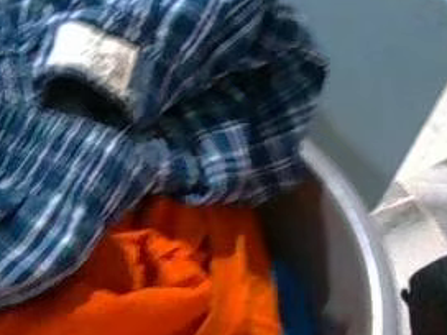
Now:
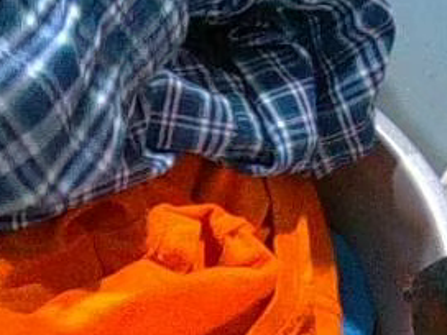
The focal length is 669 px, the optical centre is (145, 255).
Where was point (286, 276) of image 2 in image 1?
[223, 296]
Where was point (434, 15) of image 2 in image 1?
[361, 53]
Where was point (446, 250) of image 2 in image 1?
[370, 269]
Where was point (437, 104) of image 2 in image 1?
[370, 134]
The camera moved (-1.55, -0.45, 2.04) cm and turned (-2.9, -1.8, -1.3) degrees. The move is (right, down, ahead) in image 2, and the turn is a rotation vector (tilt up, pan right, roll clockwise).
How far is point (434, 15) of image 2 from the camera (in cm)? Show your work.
Same point in image 1: (361, 53)
Lens distortion: small
Corrected for the turn = (361, 53) rotated by (2.9, 1.8, 1.3) degrees = (393, 18)
Disparity in x = 393 - 434 = -41 px
Pixels from centre = 393 - 145 = 248 px
Depth = (focal length · move right - pixels from centre · move ahead) / disparity = (669 · (-1.55) - 248 · 2.04) / (-41) = (-1036.95 - 505.92) / (-41) = -1542.87 / (-41) = 37.6 cm
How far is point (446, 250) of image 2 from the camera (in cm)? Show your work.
Same point in image 1: (370, 269)
Lens distortion: small
Corrected for the turn = (370, 269) rotated by (2.9, 1.8, 1.3) degrees = (394, 240)
Disparity in x = 394 - 446 = -52 px
Pixels from centre = 394 - 145 = 249 px
Depth = (focal length · move right - pixels from centre · move ahead) / disparity = (669 · (-1.55) - 249 · 2.04) / (-52) = (-1036.95 - 507.96) / (-52) = -1544.91 / (-52) = 29.7 cm
